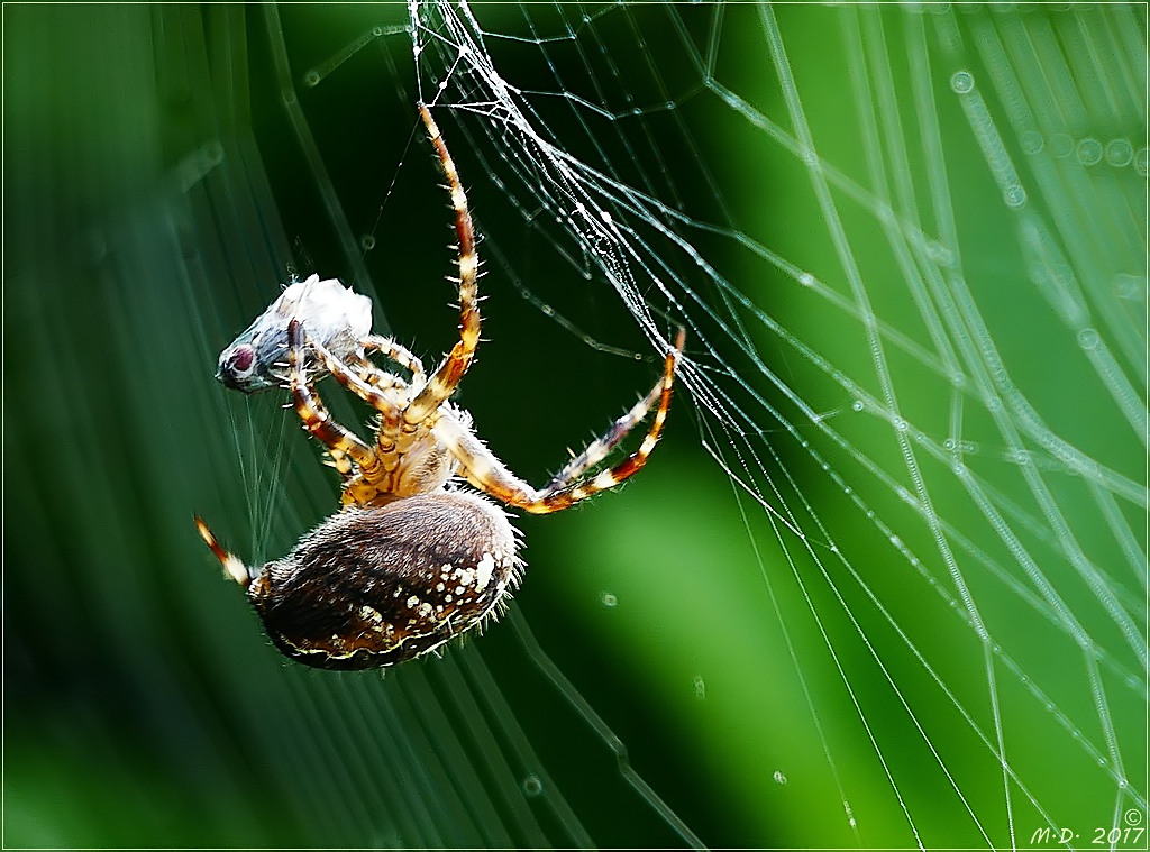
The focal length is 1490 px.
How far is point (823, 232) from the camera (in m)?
0.076
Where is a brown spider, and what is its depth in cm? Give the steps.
Location: (412, 500)
Opposite edges: (316, 665), (463, 191)
Apparent size = √((463 - 316)² + (665 - 191)²) = 496 px
Physical size ≈ 2.2 cm
Distance = focal length × physical size / apparent size = 1490 × 2.2 / 496 = 6.6 cm
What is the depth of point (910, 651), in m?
0.072
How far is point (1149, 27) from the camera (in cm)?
6.3
